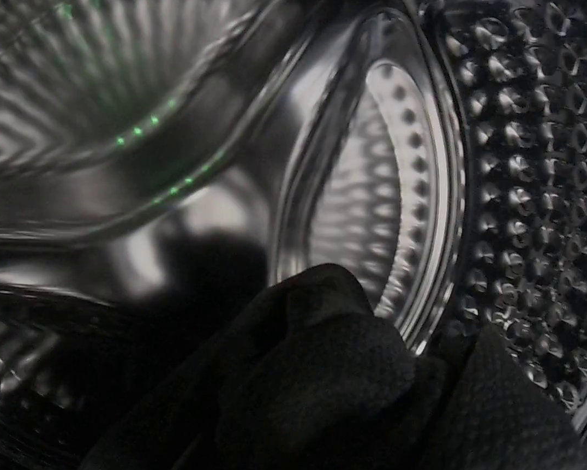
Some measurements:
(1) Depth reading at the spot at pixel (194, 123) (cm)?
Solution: 13.5 cm.
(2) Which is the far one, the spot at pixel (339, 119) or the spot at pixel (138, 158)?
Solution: The spot at pixel (339, 119).
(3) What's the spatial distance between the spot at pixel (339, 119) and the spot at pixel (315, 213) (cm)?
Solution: 6.4 cm.
